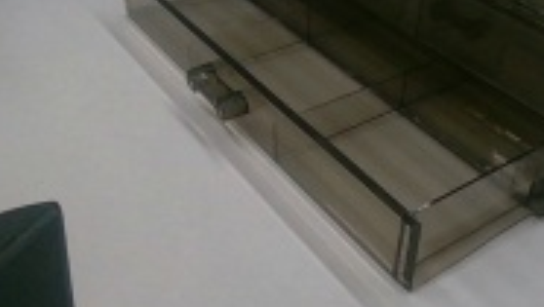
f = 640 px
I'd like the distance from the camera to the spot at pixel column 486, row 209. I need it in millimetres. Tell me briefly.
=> Somewhere near 212 mm.
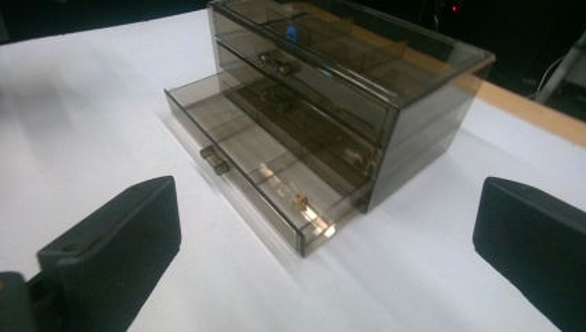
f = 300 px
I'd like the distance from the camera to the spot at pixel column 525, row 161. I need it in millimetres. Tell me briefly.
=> Somewhere near 305 mm.
